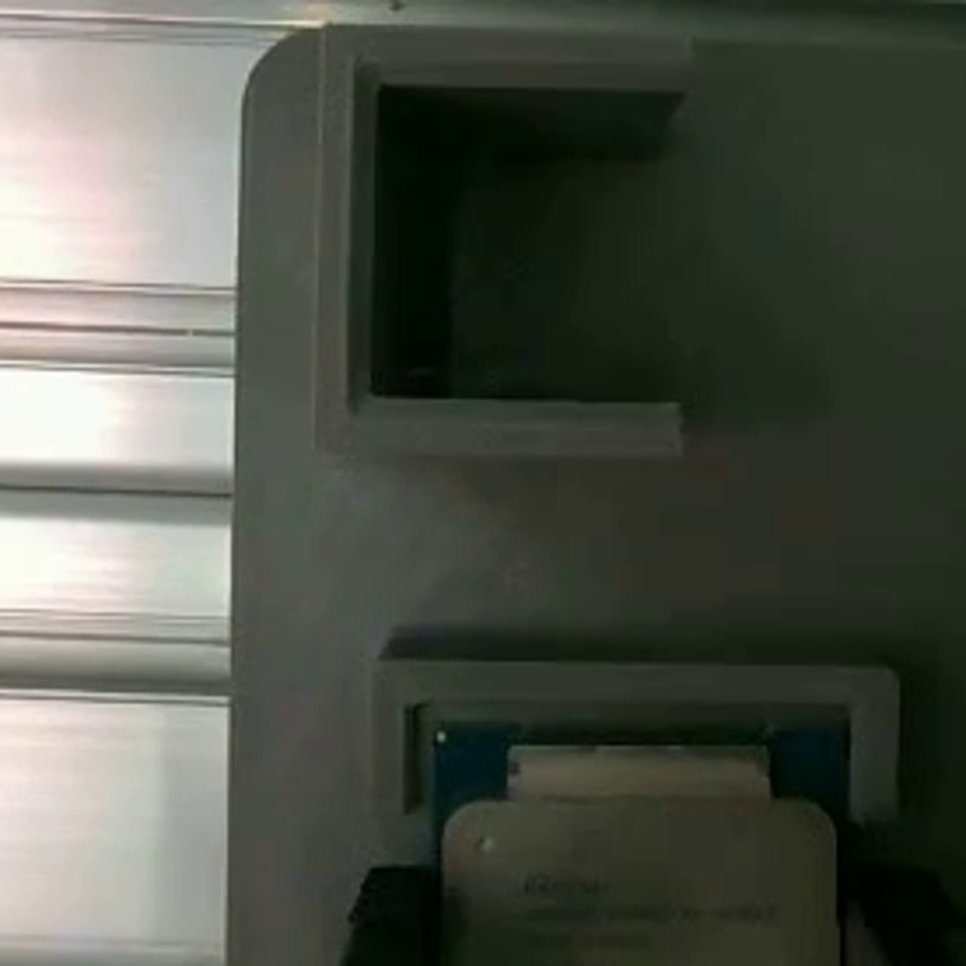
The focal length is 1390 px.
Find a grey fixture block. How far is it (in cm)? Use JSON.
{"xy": [442, 131], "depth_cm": 14.5}
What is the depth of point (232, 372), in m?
0.167
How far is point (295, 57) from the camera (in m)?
0.161
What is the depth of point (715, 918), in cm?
14.8
